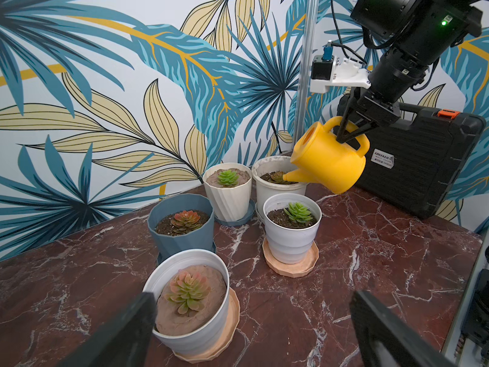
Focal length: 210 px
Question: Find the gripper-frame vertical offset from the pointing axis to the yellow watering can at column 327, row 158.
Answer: Move 5.1 cm down.

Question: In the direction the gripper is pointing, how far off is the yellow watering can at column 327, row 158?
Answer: About 30.8 cm, forward only.

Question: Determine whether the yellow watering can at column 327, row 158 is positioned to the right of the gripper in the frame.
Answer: Yes

